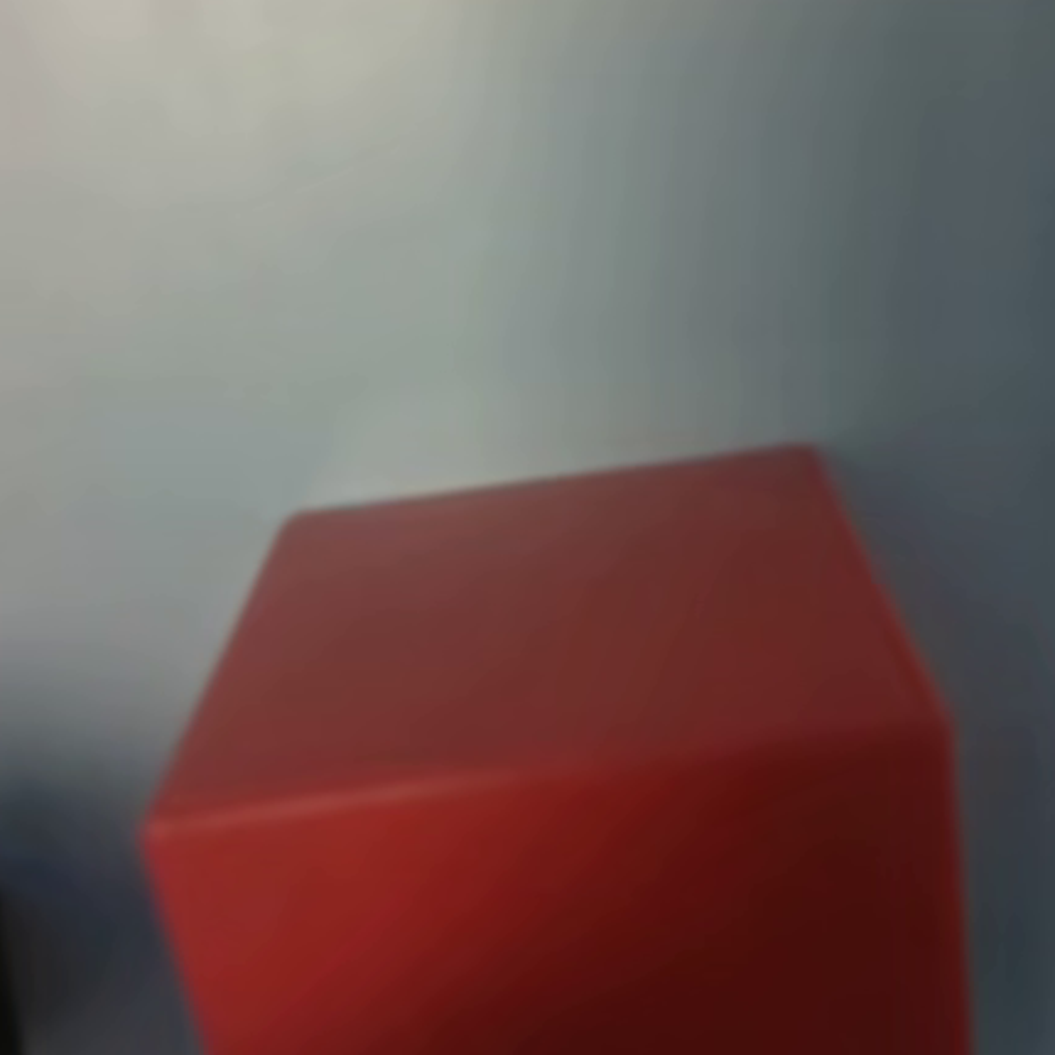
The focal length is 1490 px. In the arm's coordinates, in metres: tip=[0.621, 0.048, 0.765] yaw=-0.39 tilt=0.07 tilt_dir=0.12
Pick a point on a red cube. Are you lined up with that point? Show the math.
Red cube: at (553, 813)
Where the gripper would land: (568, 784)
Gap right in the picture ≈ -0.005 m
Gap up in the picture ≈ 0.026 m
Picture right, in the arm's axes = (cos(yaw), sin(yaw)) = (cos(-0.39), sin(-0.39)) = (0.925, -0.380)
Picture up, in the arm's axes = (-sin(yaw), cos(yaw)) = (0.380, 0.925)
Move = gap right × picture right + gap up × picture up = -0.005 × (0.925, -0.380) + 0.026 × (0.380, 0.925) = (0.005, 0.026) m
New position = tip + move = (0.621, 0.048) + (0.005, 0.026) = (0.626, 0.074) m
Distance to move = √(0.005² + 0.026²) = 0.026 m
Lined up (within 0.02 m)? 0.026 ≥ 0.02, so no
